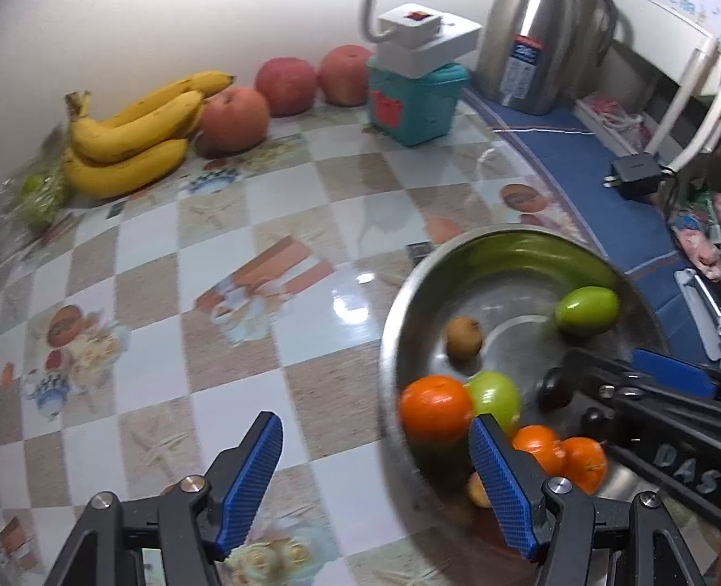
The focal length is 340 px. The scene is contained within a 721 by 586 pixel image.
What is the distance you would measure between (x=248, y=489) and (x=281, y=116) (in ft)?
1.281

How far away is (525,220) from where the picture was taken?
277mm

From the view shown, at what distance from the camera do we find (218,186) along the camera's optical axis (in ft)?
0.949

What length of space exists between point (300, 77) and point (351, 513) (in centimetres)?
40.8

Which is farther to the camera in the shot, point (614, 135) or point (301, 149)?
point (614, 135)

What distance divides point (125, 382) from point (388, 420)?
191mm

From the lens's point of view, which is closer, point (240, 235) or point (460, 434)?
point (460, 434)

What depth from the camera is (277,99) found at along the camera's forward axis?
328mm

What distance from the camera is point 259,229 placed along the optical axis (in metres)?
0.263

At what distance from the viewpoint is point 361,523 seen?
0.526ft

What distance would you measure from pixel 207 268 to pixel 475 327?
0.201 metres

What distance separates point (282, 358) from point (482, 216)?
0.202 metres

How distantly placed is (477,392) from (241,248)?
20.0 cm

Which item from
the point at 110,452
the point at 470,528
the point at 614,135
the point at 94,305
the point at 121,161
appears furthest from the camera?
the point at 614,135

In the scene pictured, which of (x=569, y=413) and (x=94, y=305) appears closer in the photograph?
(x=569, y=413)

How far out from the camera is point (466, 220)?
27.2 cm

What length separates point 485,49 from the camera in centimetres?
36.9

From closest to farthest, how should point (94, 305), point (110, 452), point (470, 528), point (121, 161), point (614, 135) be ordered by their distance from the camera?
point (470, 528)
point (110, 452)
point (94, 305)
point (121, 161)
point (614, 135)

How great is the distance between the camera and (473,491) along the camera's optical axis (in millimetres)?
157

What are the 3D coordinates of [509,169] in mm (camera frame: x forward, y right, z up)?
(315, 155, 134)

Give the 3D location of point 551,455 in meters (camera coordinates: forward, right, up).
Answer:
(0.144, 0.103, -0.085)

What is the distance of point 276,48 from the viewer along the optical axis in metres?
0.345

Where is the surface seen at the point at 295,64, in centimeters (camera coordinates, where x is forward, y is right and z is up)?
(32.1, -7.7, 26.8)
